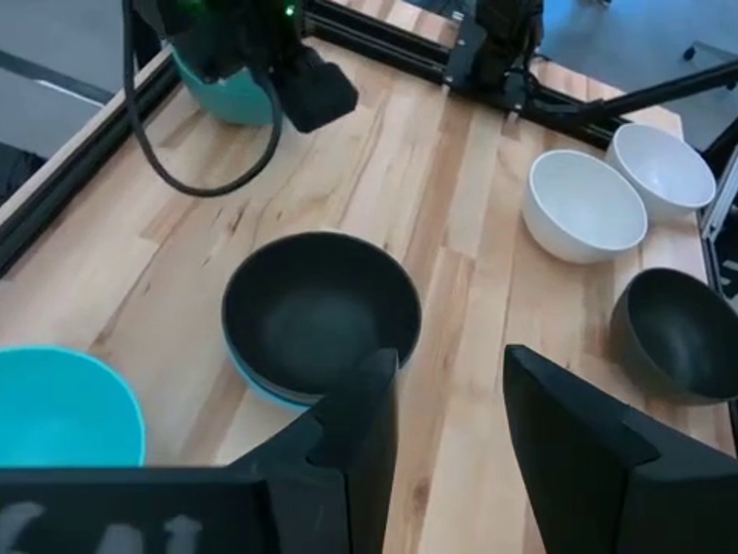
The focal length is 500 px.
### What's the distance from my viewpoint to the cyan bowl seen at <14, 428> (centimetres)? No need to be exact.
36 cm.

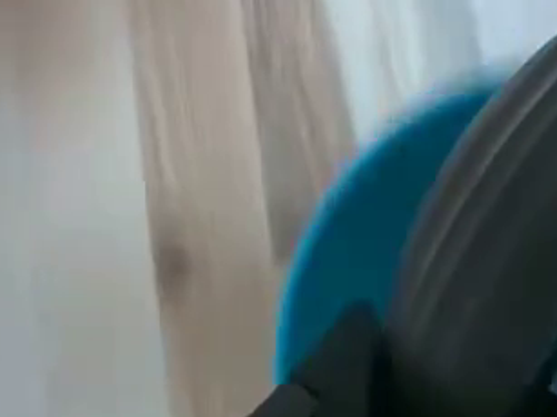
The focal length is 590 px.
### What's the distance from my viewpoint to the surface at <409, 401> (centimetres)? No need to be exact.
7 cm.

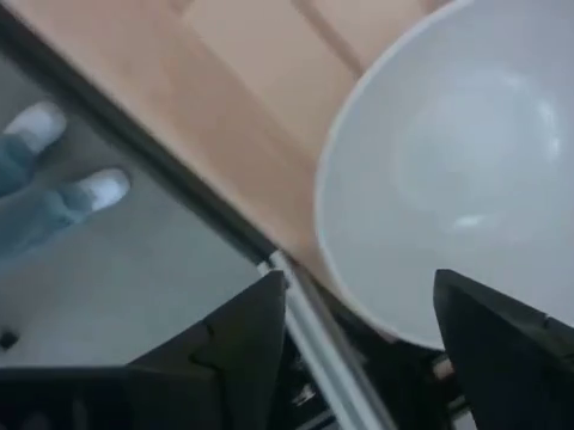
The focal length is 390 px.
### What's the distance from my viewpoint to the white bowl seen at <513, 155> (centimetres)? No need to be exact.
18 cm.

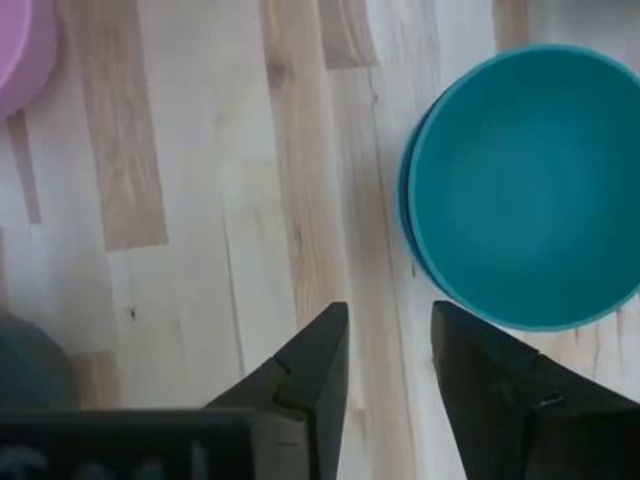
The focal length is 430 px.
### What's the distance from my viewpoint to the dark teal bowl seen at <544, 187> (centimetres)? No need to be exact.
28 cm.

